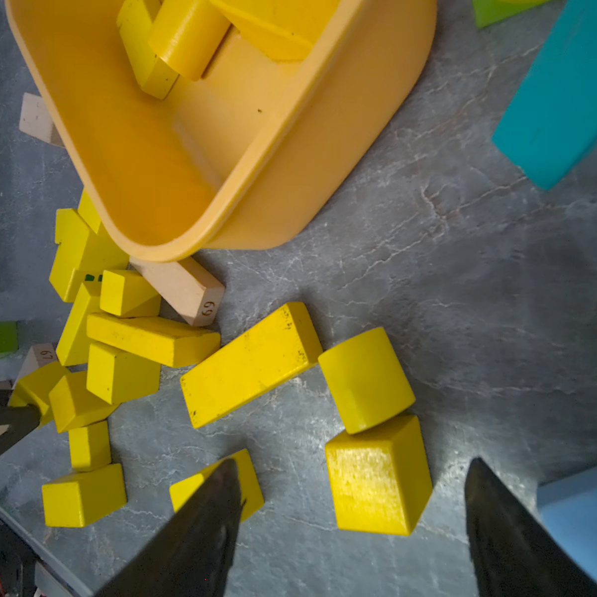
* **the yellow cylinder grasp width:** 0.03 m
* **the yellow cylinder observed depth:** 0.12 m
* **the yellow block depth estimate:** 0.12 m
